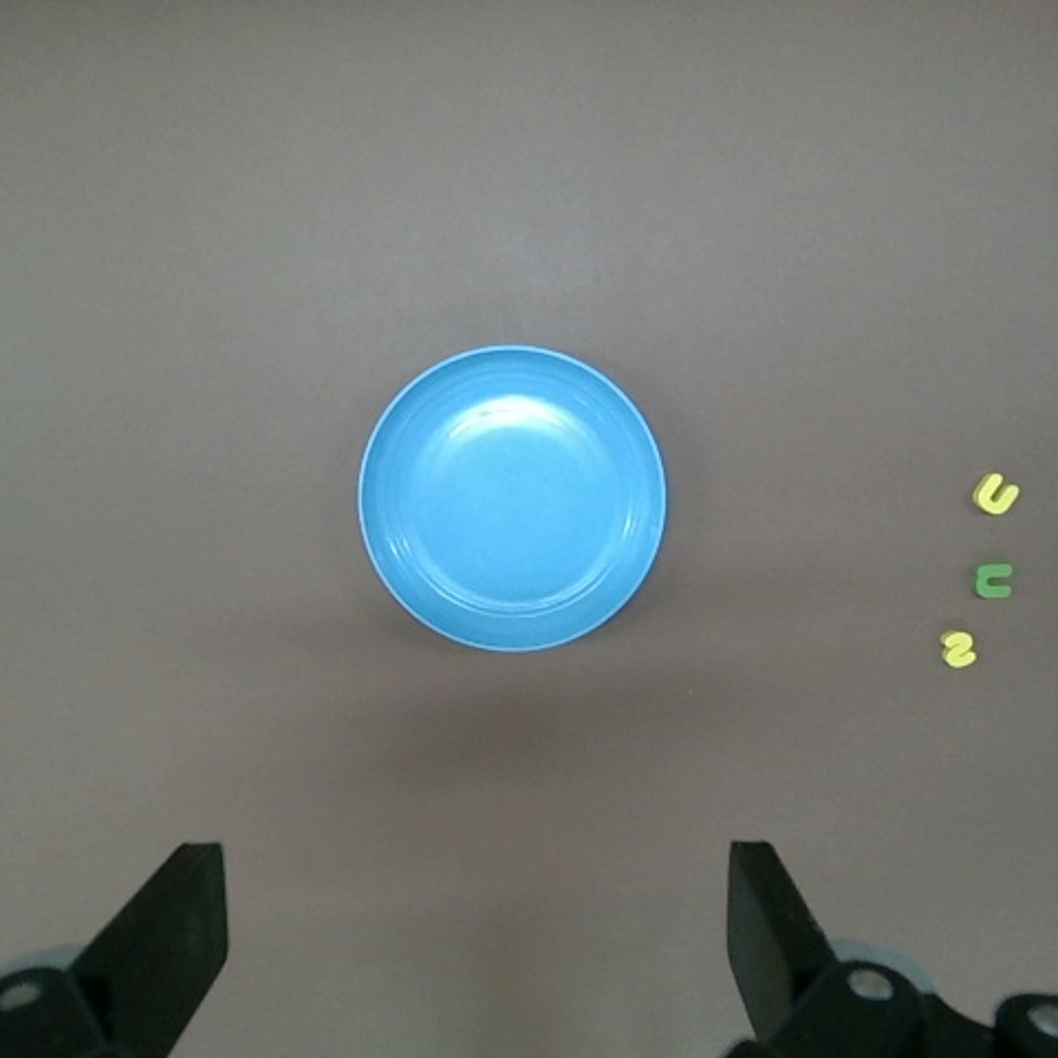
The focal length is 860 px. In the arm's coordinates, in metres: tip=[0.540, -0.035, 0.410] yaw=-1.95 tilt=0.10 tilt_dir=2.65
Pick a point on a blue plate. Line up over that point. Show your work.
Blue plate: at (510, 499)
Where the gripper would land: (525, 519)
Offset right in the picture ≈ -0.009 m
Offset up in the picture ≈ 0.014 m
Picture right, in the arm's axes = (cos(yaw), sin(yaw)) = (cos(-1.95), sin(-1.95)) = (-0.370, -0.929)
Picture up, in the arm's axes = (-sin(yaw), cos(yaw)) = (0.929, -0.370)
Move = offset right × picture right + offset up × picture up = -0.009 × (-0.370, -0.929) + 0.014 × (0.929, -0.370) = (0.016, 0.003) m
Goal = tip + move = (0.540, -0.035) + (0.016, 0.003) = (0.556, -0.032) m
Length of the move = √(0.016² + 0.003²) = 0.016 m
Lined up already (within 0.02 m)? 0.016 < 0.02, so yes
